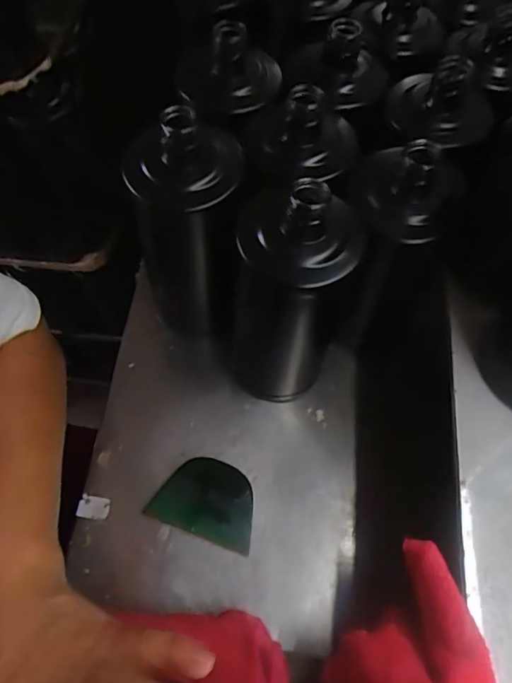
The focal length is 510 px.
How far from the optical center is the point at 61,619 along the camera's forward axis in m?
0.25

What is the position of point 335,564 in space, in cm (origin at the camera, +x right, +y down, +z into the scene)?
(5.9, 16.5, 37.3)

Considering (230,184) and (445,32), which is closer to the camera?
(230,184)

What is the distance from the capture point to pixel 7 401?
0.33m

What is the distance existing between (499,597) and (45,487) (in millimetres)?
260

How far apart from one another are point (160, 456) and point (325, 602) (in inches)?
6.45

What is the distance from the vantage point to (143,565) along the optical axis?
369 millimetres

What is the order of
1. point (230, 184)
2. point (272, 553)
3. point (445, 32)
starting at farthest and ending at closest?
point (445, 32), point (272, 553), point (230, 184)

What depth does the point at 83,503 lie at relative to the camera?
0.39 m

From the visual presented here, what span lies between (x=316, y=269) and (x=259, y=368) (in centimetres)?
19.8

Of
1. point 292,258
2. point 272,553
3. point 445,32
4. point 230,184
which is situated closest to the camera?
point 292,258

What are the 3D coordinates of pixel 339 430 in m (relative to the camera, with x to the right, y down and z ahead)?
(0.070, 0.075, 0.423)

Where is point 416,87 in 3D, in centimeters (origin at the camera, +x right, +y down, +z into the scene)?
(12.1, -19.1, 37.9)

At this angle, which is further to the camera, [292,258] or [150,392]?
[150,392]

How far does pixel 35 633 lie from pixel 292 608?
0.19m

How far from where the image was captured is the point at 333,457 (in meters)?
0.41

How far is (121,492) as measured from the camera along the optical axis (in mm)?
391

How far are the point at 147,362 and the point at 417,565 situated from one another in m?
0.27

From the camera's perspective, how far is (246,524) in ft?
1.25

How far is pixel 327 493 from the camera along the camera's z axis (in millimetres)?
397

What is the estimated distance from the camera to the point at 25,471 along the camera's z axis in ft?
1.01

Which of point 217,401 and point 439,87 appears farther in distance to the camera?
point 217,401

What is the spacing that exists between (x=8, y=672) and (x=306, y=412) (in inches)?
10.72
